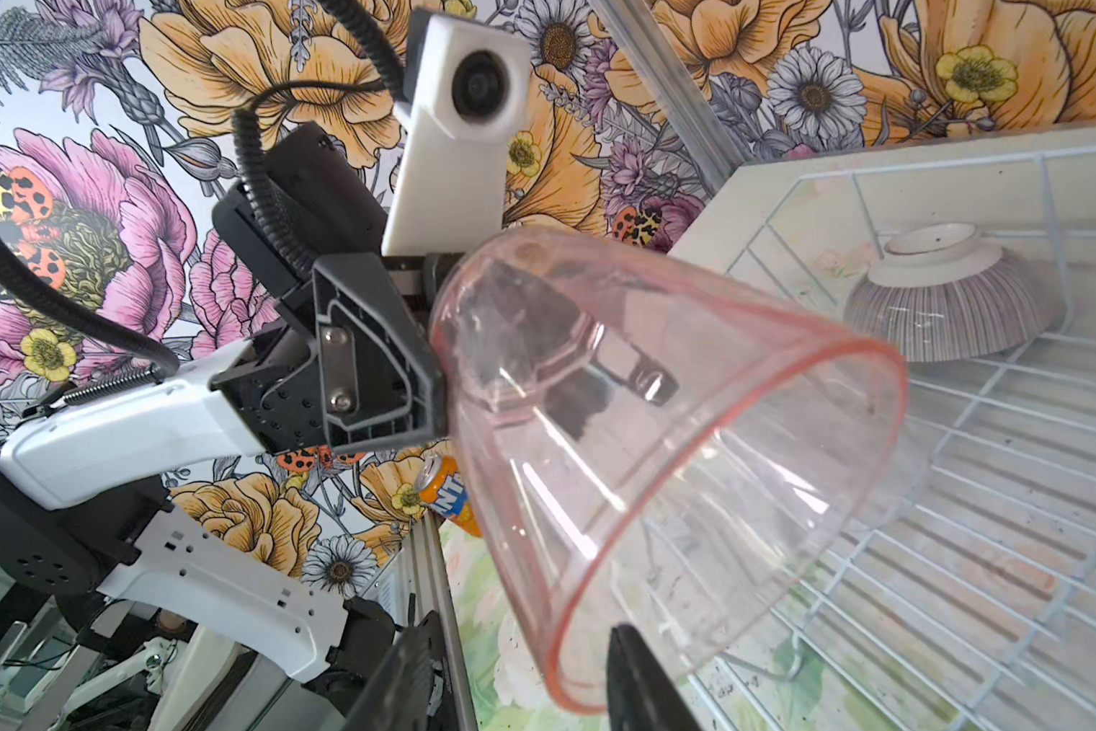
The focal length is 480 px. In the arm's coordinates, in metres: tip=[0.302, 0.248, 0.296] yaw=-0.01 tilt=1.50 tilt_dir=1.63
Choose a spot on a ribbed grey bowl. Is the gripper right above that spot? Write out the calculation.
Ribbed grey bowl: at (945, 306)
Where the gripper would land: below the picture
Error right in the picture ≈ 0.173 m
Error up in the picture ≈ 0.221 m
Picture right, in the arm's axes = (cos(yaw), sin(yaw)) = (cos(-0.01), sin(-0.01)) = (1.000, -0.010)
Picture up, in the arm's axes = (-sin(yaw), cos(yaw)) = (0.010, 1.000)
Move = error right · picture right + error up · picture up = 0.173 · (1.000, -0.010) + 0.221 · (0.010, 1.000) = (0.175, 0.219) m
New position = tip + move = (0.302, 0.248) + (0.175, 0.219) = (0.477, 0.467) m
Distance to move = √(0.175² + 0.219²) = 0.280 m
Lined up (within 0.02 m)? 0.280 ≥ 0.02, so no
